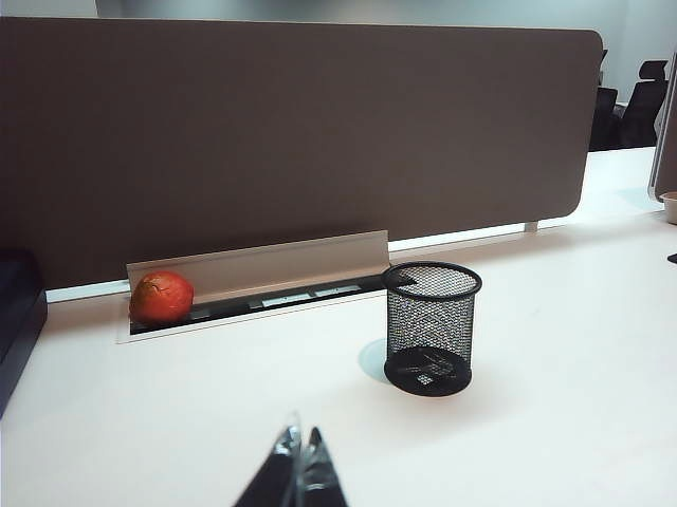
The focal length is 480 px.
the black basket at pixel <442, 364> estimated length - 0.128 meters
